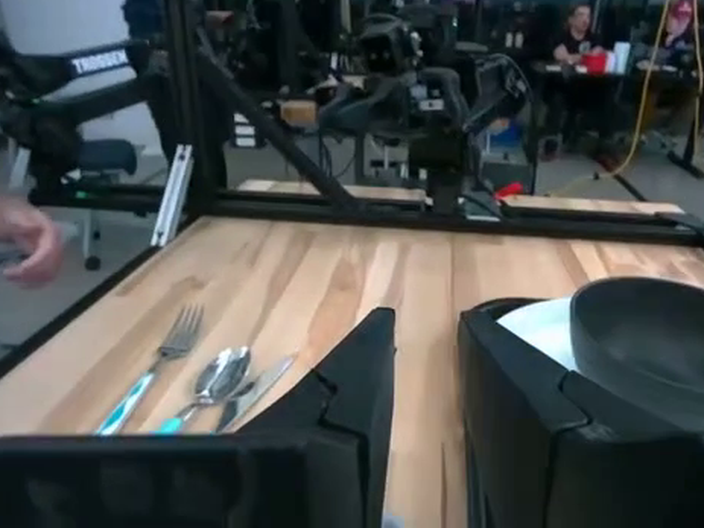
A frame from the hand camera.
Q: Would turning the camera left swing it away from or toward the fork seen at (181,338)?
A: toward
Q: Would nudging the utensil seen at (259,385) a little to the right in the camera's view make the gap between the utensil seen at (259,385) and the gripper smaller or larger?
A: smaller
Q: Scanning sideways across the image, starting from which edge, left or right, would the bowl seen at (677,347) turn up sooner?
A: right
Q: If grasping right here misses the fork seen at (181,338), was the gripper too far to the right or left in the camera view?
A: right
